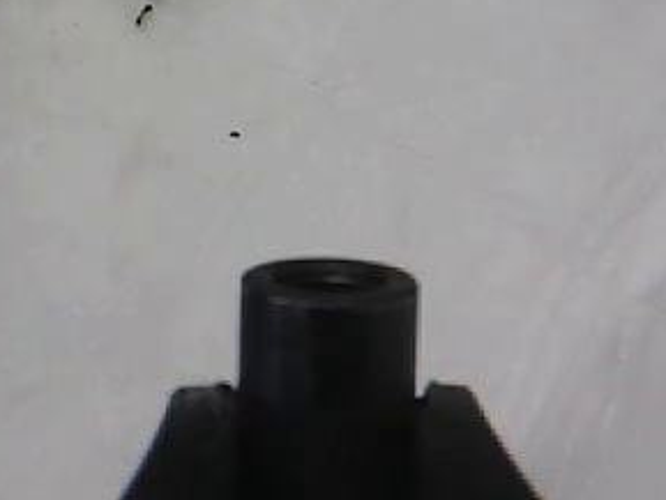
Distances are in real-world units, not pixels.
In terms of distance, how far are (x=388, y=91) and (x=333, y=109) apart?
0.071 ft

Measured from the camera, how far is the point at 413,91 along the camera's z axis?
1.344 ft

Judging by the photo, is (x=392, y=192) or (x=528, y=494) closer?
(x=528, y=494)

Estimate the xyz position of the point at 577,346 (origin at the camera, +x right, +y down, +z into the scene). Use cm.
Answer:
(8.4, 3.3, 39.9)

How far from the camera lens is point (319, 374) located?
0.349 ft

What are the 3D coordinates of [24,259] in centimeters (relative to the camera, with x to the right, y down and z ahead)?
(-10.5, 0.3, 38.4)

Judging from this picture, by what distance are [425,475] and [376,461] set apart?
1.1 cm

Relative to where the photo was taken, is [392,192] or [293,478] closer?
[293,478]

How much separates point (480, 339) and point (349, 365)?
0.965 ft

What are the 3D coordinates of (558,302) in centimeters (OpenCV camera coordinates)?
(7.9, 1.8, 40.1)

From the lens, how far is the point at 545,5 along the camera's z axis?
0.42 m

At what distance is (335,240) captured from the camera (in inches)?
15.63

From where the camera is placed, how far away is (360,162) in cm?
40.3

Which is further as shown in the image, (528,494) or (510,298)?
(510,298)

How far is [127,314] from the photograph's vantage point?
38.4cm

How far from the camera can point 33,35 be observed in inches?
15.67

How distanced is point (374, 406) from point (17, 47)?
323 millimetres

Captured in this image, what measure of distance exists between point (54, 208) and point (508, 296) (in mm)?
160

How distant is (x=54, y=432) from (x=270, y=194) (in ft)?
0.35

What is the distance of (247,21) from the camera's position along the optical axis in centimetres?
40.8

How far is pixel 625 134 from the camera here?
0.42 meters
